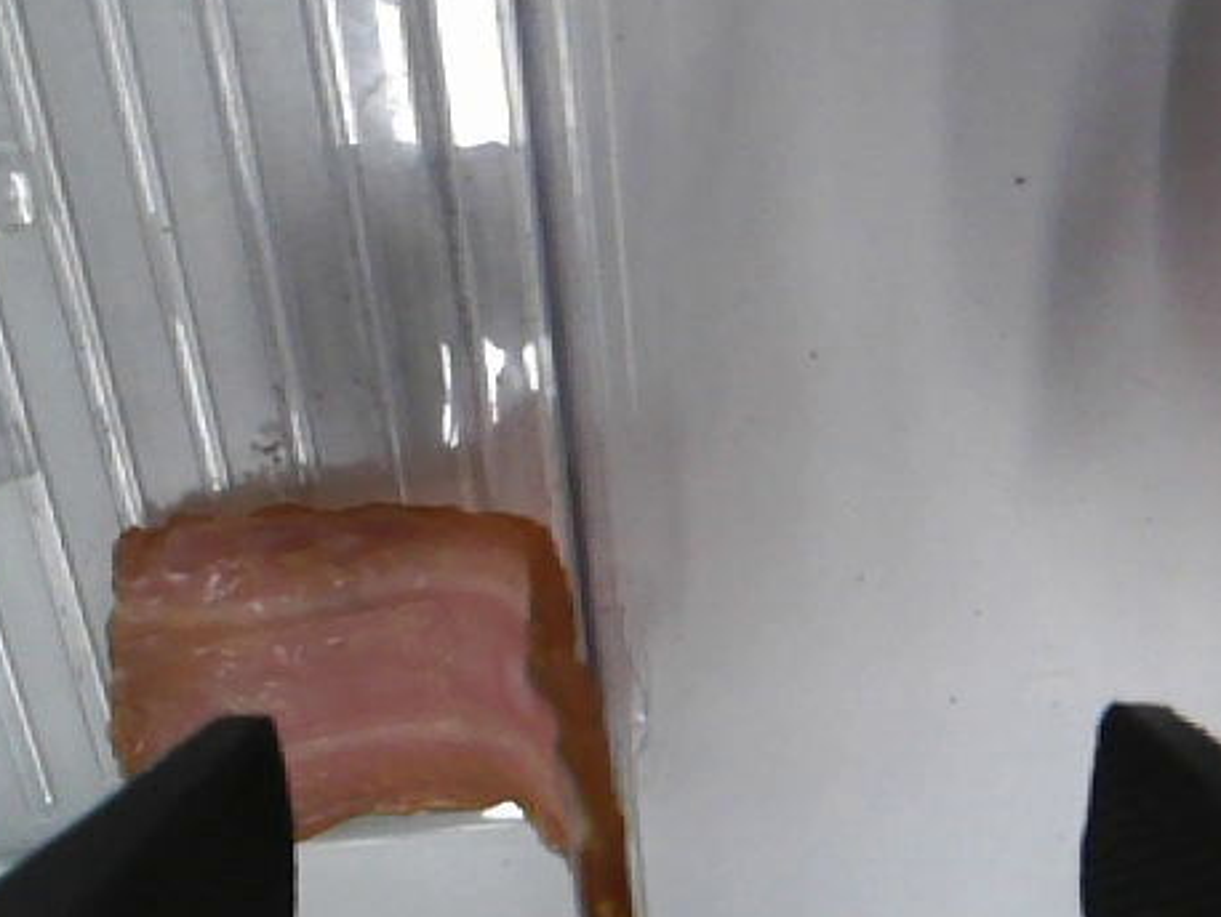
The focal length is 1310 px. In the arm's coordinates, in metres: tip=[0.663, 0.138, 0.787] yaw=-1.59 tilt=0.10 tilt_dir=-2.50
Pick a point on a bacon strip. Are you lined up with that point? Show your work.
Bacon strip: at (403, 638)
Going straight down, the gripper lands at: (655, 522)
Gap right in the image ≈ -0.032 m
Gap up in the image ≈ -0.012 m
Image right, in the arm's axes = (cos(yaw), sin(yaw)) = (cos(-1.59), sin(-1.59)) = (-0.019, -1.000)
Image up, in the arm's axes = (-sin(yaw), cos(yaw)) = (1.000, -0.019)
Move = gap right * image right + gap up * image up = -0.032 * (-0.019, -1.000) + (-0.012) * (1.000, -0.019) = (-0.011, 0.032) m
Goal = tip + move = (0.663, 0.138) + (-0.011, 0.032) = (0.652, 0.170) m
Distance to move = sqrt((-0.011)^2 + 0.032^2) = 0.034 m
Lined up (within 0.02 m)? 0.034 >= 0.02, so no
